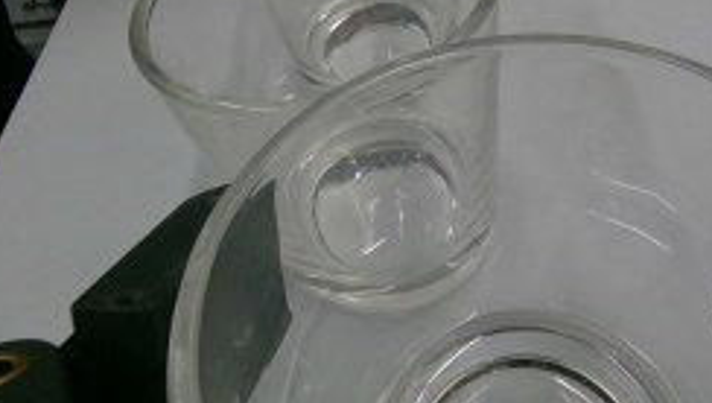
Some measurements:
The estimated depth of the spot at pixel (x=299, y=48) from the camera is 21.5 centimetres.
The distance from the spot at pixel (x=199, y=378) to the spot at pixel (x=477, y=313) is 7.7 centimetres.
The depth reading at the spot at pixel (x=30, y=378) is 6.7 centimetres.
